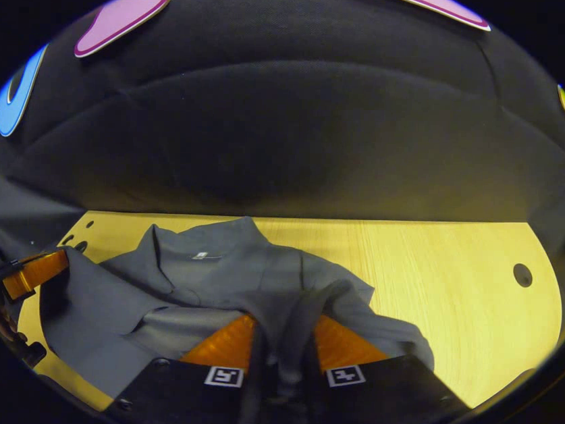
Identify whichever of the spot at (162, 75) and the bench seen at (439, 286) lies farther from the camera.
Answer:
Of the spot at (162, 75) and the bench seen at (439, 286), the one farther from the camera is the bench seen at (439, 286).
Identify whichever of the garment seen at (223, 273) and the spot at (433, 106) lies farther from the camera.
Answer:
Of the garment seen at (223, 273) and the spot at (433, 106), the one farther from the camera is the garment seen at (223, 273).
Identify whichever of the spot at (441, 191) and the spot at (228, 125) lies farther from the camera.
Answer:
Of the spot at (441, 191) and the spot at (228, 125), the one farther from the camera is the spot at (441, 191).
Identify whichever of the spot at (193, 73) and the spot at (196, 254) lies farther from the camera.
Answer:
Of the spot at (193, 73) and the spot at (196, 254), the one farther from the camera is the spot at (196, 254).
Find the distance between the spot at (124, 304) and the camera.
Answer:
In this image, the depth of the spot at (124, 304) is roughly 18 centimeters.
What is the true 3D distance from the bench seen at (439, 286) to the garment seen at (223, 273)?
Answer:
The distance of the bench seen at (439, 286) from the garment seen at (223, 273) is about 27 centimeters.
